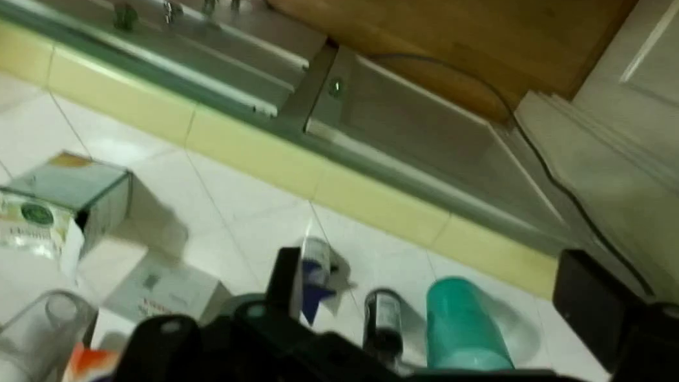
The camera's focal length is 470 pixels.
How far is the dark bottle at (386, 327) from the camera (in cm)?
71.8
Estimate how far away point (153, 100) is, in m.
0.642
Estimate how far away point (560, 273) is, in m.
0.157
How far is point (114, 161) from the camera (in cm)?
69.5
